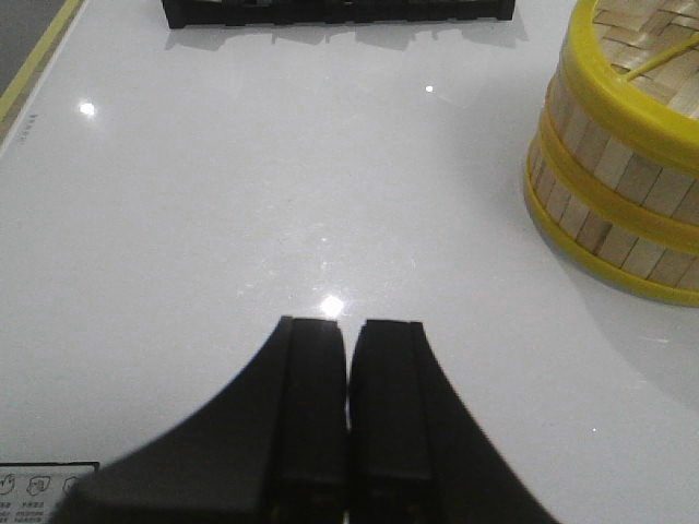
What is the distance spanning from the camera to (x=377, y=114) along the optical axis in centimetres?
52.8

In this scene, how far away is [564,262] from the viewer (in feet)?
1.344

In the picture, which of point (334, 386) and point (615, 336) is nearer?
point (334, 386)

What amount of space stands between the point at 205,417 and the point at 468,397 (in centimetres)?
29.5

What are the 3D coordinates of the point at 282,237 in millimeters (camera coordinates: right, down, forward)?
(-55, 0, 432)

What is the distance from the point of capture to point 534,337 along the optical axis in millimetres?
370

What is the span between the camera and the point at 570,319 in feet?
1.242

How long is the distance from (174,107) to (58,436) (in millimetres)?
329

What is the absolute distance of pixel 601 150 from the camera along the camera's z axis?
34.2 cm

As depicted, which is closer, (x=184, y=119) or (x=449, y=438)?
(x=449, y=438)

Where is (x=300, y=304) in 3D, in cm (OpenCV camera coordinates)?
(-3.6, 4.8, 39.2)

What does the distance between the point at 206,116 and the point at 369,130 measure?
163 mm

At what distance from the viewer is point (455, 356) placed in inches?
14.29

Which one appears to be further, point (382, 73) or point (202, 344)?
point (382, 73)

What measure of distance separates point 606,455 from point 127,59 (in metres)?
0.587

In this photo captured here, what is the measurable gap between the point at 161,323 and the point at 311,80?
307 millimetres

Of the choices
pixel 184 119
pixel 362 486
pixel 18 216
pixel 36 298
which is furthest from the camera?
pixel 184 119

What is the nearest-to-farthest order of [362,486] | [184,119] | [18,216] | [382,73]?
[362,486], [18,216], [184,119], [382,73]

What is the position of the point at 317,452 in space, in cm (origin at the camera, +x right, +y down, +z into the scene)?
(-0.5, 3.0, 7.6)

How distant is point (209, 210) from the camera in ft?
1.486

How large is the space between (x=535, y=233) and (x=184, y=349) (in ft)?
0.920

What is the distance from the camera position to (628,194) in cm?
34.2

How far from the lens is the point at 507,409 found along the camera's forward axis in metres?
0.339
